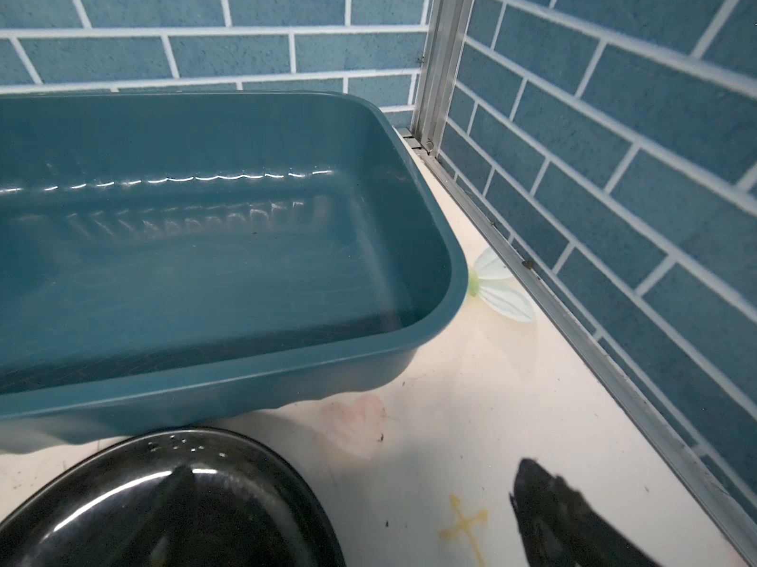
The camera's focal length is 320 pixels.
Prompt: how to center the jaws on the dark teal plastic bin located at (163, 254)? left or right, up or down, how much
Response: 13.4 cm to the left and 0.6 cm up.

